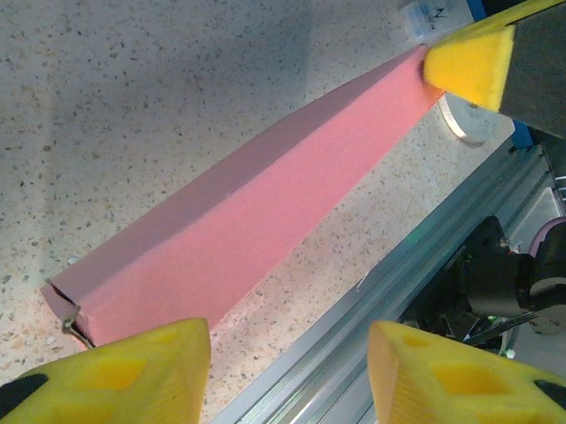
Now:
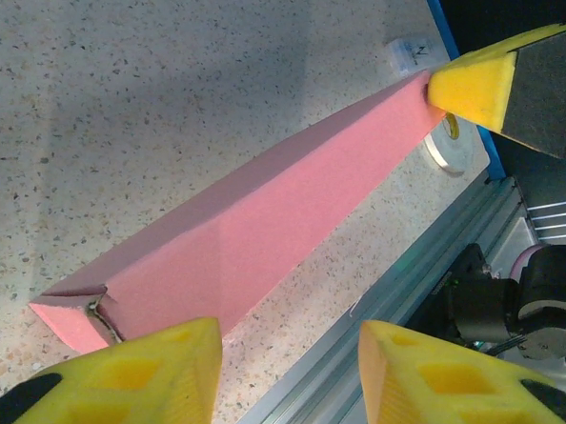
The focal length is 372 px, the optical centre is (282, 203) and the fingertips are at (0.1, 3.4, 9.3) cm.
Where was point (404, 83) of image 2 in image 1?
[400, 60]
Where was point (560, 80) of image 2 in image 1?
[564, 54]
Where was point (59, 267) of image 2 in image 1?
[66, 250]
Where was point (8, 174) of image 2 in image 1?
[13, 163]
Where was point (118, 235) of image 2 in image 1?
[121, 218]
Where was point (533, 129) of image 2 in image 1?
[533, 108]
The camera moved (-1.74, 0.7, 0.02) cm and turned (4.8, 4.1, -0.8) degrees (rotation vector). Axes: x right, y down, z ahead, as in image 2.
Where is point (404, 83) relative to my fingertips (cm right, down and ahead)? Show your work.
In image 1: (400, 60)
Lens distortion: small
With the camera's turn undone = (400, 60) rotated by (-4.8, -4.1, 0.8) degrees = (370, 99)
Shift in x = 370 - 404 = -34 px
Pixels from centre = 370 - 282 = 88 px
Depth = (focal length * move right - pixels from centre * move ahead) / shift = (372 * (-1.74) - 88 * 0.02) / (-34) = (-647.28 - 1.76) / (-34) = -649.04 / (-34) = 19.1 cm
Right of the camera = (x - centre x) * depth / focal length = (404 - 282) * 19.1 / 372 = 6.3 cm
Down from the camera = (y - centre y) * depth / focal length = (83 - 203) * 19.1 / 372 = -6.2 cm
Offset = (right, down, depth) - fingertips = (6.3, -6.2, 19.1) - (0.1, 3.4, 9.3) = (6.2, -9.6, 9.8) cm
Between the fingers? no
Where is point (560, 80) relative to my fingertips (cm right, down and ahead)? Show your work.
In image 1: (564, 54)
Lens distortion: small
With the camera's turn undone = (564, 54) rotated by (-4.8, -4.1, 0.8) degrees = (519, 99)
Shift in x = 519 - 560 = -41 px
Pixels from centre = 519 - 282 = 237 px
Depth = (focal length * move right - pixels from centre * move ahead) / shift = (372 * (-1.74) - 237 * 0.02) / (-41) = (-647.28 - 4.74) / (-41) = -652.02 / (-41) = 15.9 cm
Right of the camera = (x - centre x) * depth / focal length = (560 - 282) * 15.9 / 372 = 11.9 cm
Down from the camera = (y - centre y) * depth / focal length = (80 - 203) * 15.9 / 372 = -5.3 cm
Offset = (right, down, depth) - fingertips = (11.9, -5.3, 15.9) - (0.1, 3.4, 9.3) = (11.8, -8.7, 6.6) cm
Between the fingers? no
